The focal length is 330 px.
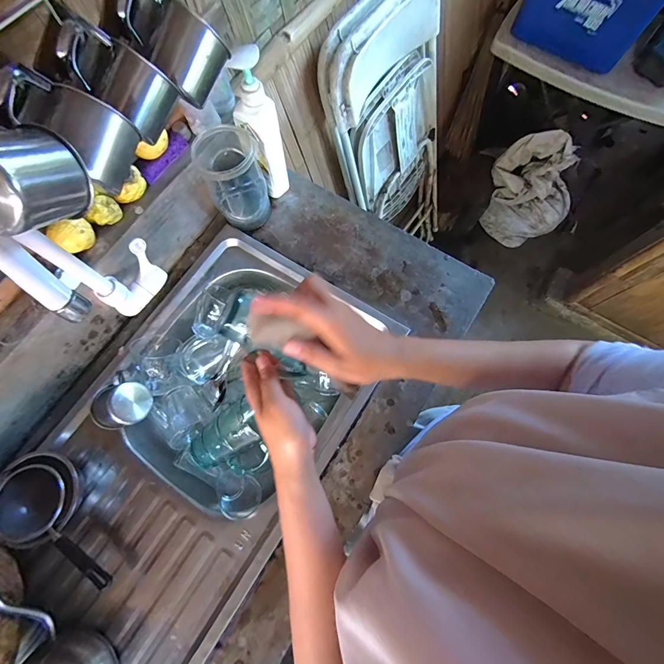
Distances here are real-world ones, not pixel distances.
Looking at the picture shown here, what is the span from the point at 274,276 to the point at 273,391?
0.342 meters

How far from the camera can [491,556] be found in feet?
0.587

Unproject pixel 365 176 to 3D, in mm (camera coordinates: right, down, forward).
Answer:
(98, -448, 957)

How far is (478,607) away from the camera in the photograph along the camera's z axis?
0.559 feet

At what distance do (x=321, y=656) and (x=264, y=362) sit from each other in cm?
26.1

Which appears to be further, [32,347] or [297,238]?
[297,238]

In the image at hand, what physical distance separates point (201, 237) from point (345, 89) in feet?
1.515

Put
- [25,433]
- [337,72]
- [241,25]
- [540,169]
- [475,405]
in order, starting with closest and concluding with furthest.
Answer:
[475,405], [25,433], [241,25], [337,72], [540,169]

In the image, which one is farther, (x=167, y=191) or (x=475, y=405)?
(x=167, y=191)

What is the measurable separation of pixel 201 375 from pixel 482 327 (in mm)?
1138

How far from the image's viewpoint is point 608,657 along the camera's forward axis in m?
0.131

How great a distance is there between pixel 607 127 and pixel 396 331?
5.350 ft

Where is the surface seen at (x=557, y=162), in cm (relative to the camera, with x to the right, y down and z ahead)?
(87.4, -65.9, 128.8)

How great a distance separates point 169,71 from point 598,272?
1436 mm

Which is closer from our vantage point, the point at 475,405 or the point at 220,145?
the point at 475,405

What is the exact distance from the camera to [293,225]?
64.2 centimetres

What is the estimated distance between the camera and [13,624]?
420mm

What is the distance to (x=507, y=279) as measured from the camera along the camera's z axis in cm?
153.5

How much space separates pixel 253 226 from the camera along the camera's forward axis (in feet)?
2.081

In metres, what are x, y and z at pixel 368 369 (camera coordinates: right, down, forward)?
(0.036, 0.038, 0.332)

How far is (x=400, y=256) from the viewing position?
0.612 metres

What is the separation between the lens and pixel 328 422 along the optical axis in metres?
0.526

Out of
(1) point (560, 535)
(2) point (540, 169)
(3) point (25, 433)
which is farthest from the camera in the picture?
(2) point (540, 169)
